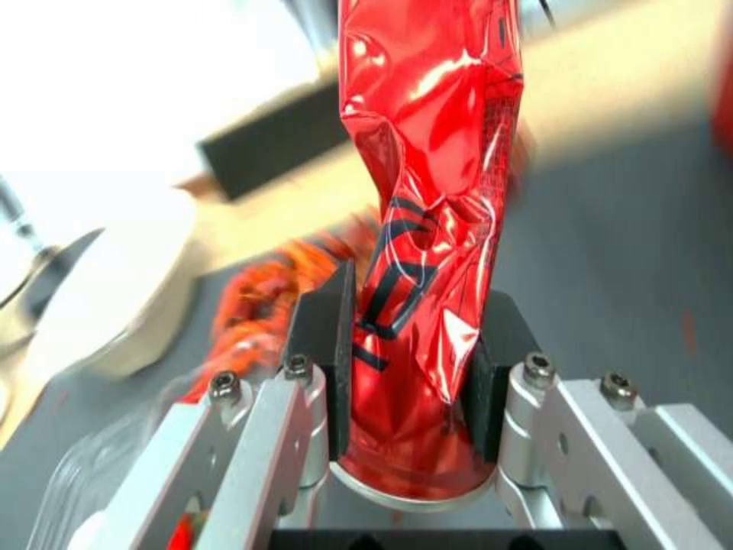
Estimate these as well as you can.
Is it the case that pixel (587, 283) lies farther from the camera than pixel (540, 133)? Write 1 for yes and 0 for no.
0
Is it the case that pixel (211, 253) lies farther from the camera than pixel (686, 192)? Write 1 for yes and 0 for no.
1
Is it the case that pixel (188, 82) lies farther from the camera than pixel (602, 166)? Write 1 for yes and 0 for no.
1
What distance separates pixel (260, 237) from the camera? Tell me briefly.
I'd estimate 399 millimeters.
